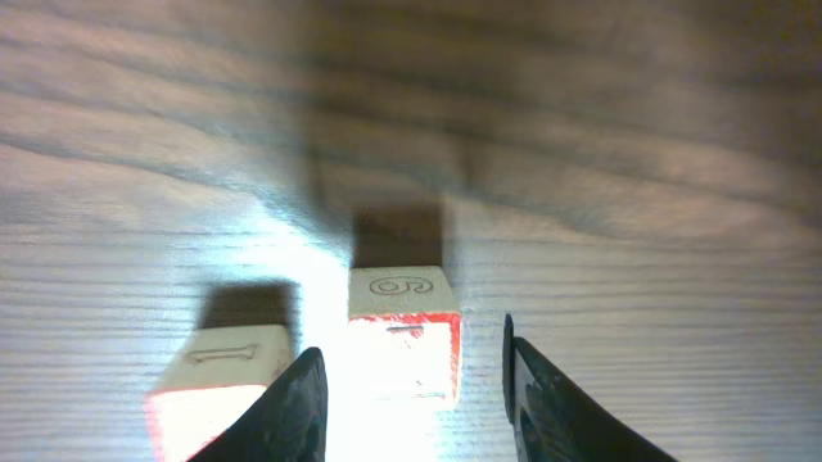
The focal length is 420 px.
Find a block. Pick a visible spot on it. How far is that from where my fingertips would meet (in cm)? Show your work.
Where the fingertips would meet: pixel (405, 381), depth ≈ 9.5 cm
Block: pixel (403, 335), depth ≈ 10.3 cm
Forward = object depth − fingertip depth = 10.3 − 9.5 = 0.8 cm
Right of the fingertips ≈ 0.0 cm
Down from the fingertips ≈ -0.8 cm
Distance = √(forward² + right² + down²) = √(0.8² + 0.0² + (-0.8)²) = 1.1 cm
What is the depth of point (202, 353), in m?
0.118
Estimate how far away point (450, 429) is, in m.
0.152
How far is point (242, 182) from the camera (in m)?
0.120
